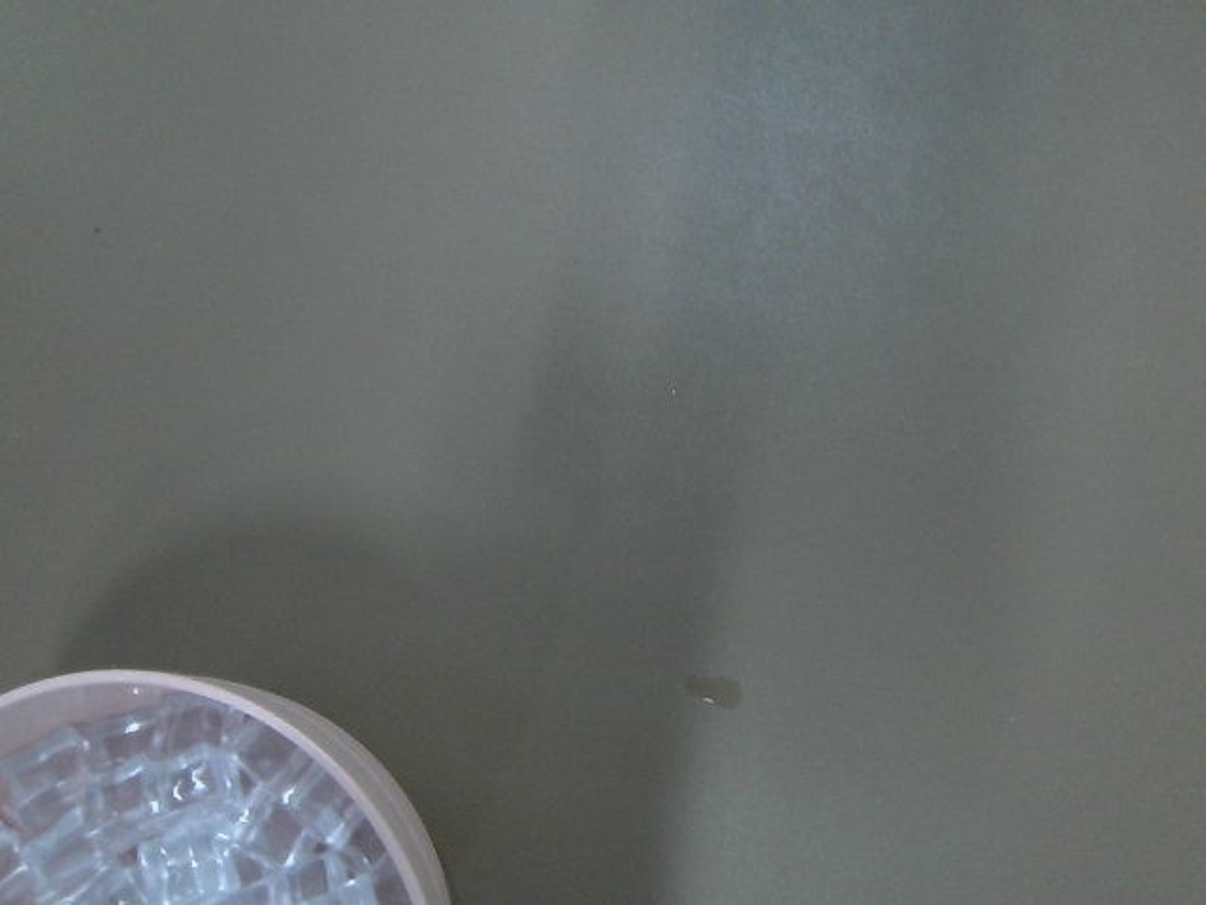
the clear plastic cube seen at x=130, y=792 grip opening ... 0.7 inches.
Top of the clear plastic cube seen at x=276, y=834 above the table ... 2.2 inches.
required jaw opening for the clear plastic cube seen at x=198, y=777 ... 0.8 inches.
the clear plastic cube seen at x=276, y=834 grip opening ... 0.8 inches.
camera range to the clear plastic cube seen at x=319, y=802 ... 11.3 inches.
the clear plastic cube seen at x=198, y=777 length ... 1.1 inches.
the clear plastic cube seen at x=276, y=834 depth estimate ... 11.4 inches.
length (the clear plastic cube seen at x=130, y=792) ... 1.0 inches.
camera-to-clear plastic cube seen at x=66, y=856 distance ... 11.4 inches.
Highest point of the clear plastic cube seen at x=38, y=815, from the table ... 2.3 inches.
